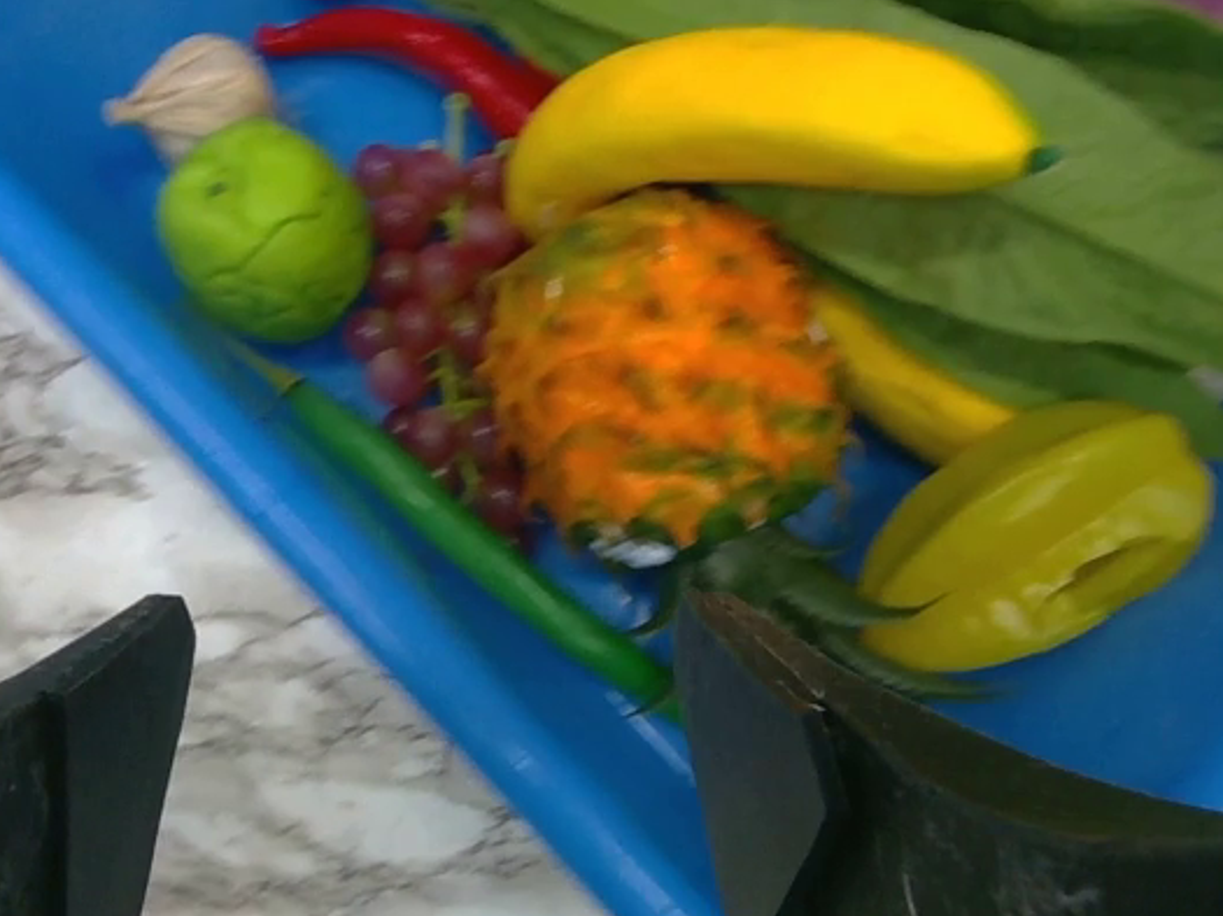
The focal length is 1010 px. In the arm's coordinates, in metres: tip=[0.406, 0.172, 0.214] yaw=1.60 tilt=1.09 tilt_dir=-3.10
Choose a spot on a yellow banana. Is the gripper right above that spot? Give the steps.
Yellow banana: pixel (758, 106)
Spot straight below the gripper: (458, 640)
Gap right in the image ≈ 0.072 m
Gap up in the image ≈ 0.122 m
Image right, in the arm's axes = (cos(yaw), sin(yaw)) = (cos(1.60), sin(1.60)) = (-0.029, 1.000)
Image up, in the arm's axes = (-sin(yaw), cos(yaw)) = (-1.000, -0.029)
Move = gap right * image right + gap up * image up = 0.072 * (-0.029, 1.000) + 0.122 * (-1.000, -0.029) = (-0.124, 0.068) m
Target = tip + move = (0.406, 0.172) + (-0.124, 0.068) = (0.282, 0.240) m
Length of the move = sqrt((-0.124)^2 + 0.068^2) = 0.141 m
Lined up (within 0.02 m)? 0.141 >= 0.02, so no
